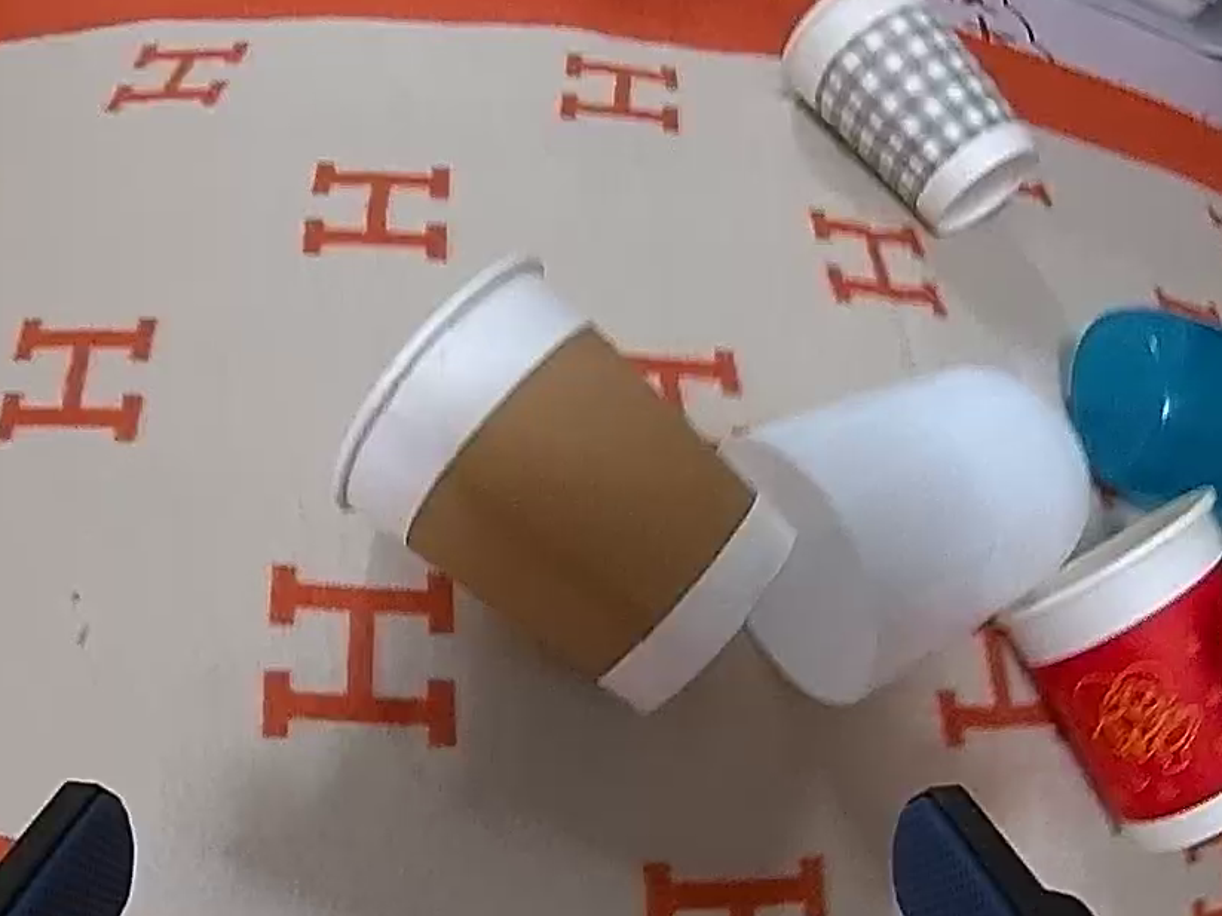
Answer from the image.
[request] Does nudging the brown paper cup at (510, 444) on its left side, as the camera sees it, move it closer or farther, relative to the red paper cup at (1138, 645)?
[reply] closer
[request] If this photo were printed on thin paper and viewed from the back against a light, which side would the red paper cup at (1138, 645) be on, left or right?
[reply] left
